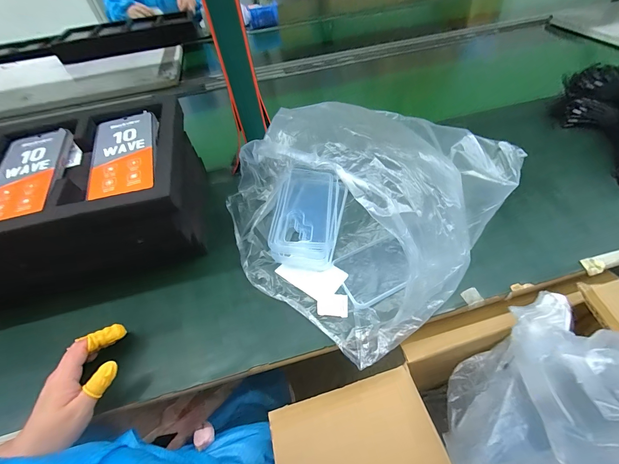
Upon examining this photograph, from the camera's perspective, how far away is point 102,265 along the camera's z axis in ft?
1.228

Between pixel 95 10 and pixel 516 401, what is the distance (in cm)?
236.8

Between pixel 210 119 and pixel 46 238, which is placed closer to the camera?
pixel 46 238

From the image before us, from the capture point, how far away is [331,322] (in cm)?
36.1

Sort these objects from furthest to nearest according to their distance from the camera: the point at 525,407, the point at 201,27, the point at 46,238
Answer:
1. the point at 201,27
2. the point at 46,238
3. the point at 525,407

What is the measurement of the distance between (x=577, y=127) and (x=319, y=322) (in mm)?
634

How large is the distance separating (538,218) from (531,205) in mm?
26

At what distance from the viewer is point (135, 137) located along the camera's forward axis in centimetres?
39.2

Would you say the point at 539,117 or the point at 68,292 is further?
the point at 539,117

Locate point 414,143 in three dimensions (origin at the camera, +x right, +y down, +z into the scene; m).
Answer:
(0.138, -0.114, 0.371)

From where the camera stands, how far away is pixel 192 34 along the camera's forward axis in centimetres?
105.1

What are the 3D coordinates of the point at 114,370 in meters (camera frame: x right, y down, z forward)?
(-0.210, 0.150, 0.313)

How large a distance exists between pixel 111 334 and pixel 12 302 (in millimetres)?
162

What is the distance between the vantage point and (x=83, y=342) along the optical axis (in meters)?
0.323

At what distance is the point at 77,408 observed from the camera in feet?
0.967

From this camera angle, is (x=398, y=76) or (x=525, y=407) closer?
(x=525, y=407)

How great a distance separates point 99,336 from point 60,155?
0.240m

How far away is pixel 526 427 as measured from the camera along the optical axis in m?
0.260

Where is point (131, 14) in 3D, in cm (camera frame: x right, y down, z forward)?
(-70.1, -86.0, 114.9)

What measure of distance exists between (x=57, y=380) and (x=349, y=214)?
1.356 ft

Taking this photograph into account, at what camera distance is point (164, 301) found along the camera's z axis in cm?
40.3

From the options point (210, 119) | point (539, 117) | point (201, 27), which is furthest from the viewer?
point (201, 27)

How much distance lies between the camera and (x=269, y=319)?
0.373 m
